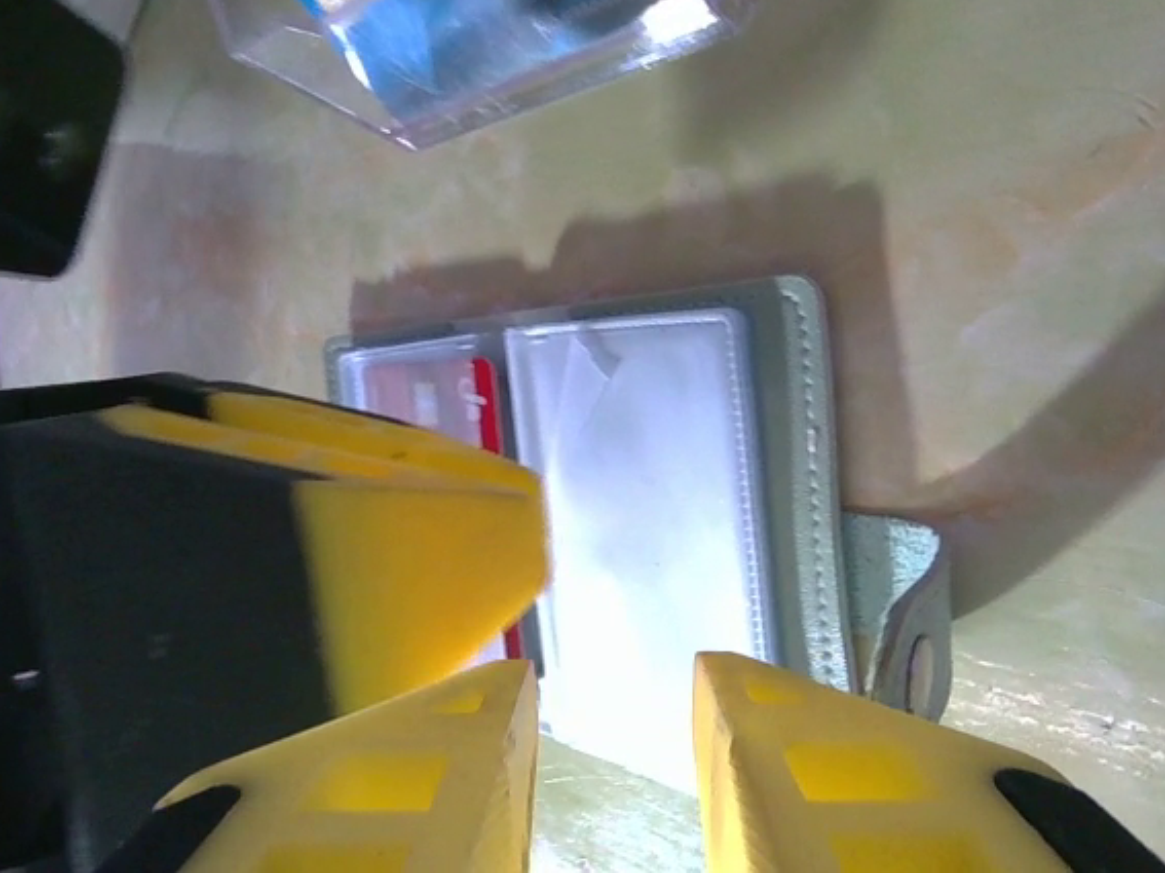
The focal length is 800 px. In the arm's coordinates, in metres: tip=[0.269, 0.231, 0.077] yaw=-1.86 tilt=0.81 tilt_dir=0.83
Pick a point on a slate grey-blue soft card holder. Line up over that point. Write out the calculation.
Slate grey-blue soft card holder: pixel (656, 483)
Where the gripper would land: (860, 557)
Error right in the image ≈ -0.039 m
Error up in the image ≈ 0.008 m
Image right, in the arm's axes = (cos(yaw), sin(yaw)) = (cos(-1.86), sin(-1.86)) = (-0.285, -0.958)
Image up, in the arm's axes = (-sin(yaw), cos(yaw)) = (0.958, -0.285)
Move = error right × image right + error up × image up = -0.039 × (-0.285, -0.958) + 0.008 × (0.958, -0.285) = (0.019, 0.035) m
New position = tip + move = (0.269, 0.231) + (0.019, 0.035) = (0.288, 0.266) m
Distance to move = √(0.019² + 0.035²) = 0.040 m
Lined up already (within 0.02 m)? 0.040 ≥ 0.02, so no
